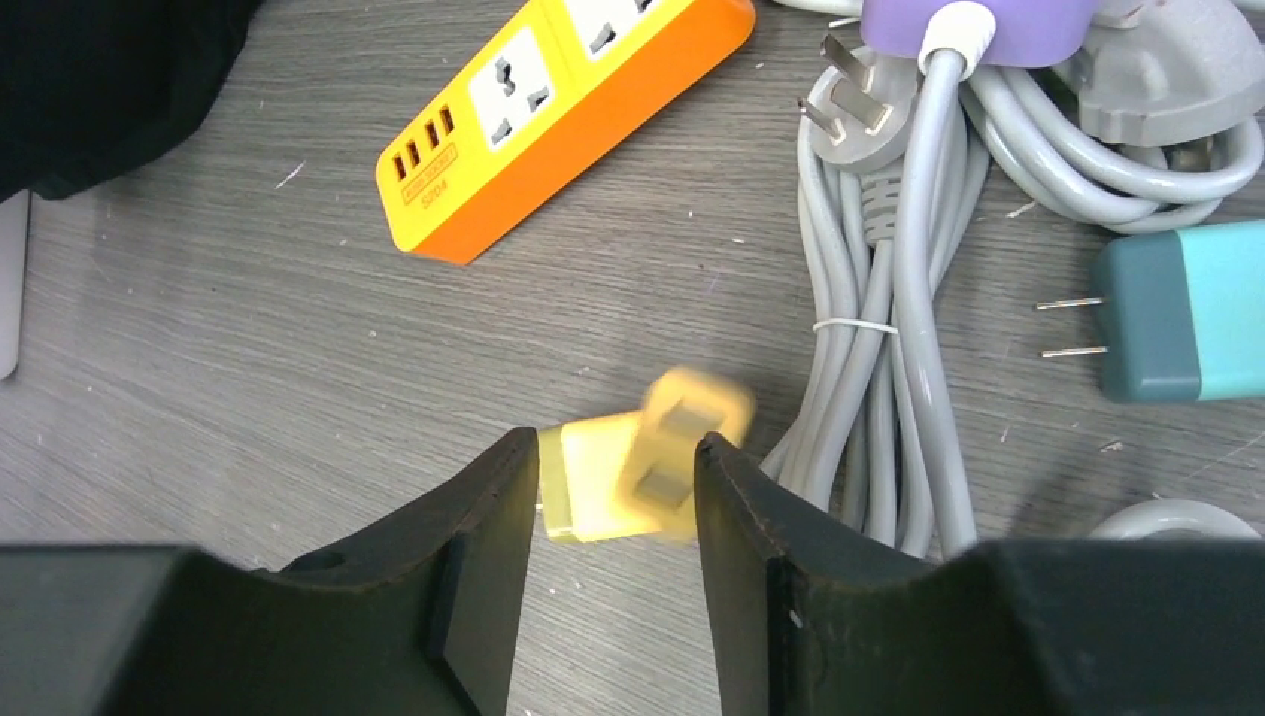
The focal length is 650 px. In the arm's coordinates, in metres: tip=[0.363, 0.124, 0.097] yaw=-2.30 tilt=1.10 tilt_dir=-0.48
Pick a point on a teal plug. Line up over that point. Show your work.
Teal plug: at (1179, 279)
Going straight down, the gripper lands at: (721, 453)
Offset right in the picture ≈ 0.123 m
Offset up in the picture ≈ 0.038 m
Picture right, in the arm's axes = (cos(yaw), sin(yaw)) = (cos(-2.30), sin(-2.30)) = (-0.666, -0.746)
Picture up, in the arm's axes = (-sin(yaw), cos(yaw)) = (0.746, -0.666)
Move = offset right × picture right + offset up × picture up = 0.123 × (-0.666, -0.746) + 0.038 × (0.746, -0.666) = (-0.054, -0.117) m
Target = tip + move = (0.363, 0.124) + (-0.054, -0.117) = (0.309, 0.007) m
Distance to move = √((-0.054)² + (-0.117)²) = 0.129 m
Lined up already (within 0.02 m)? 0.129 ≥ 0.02, so no
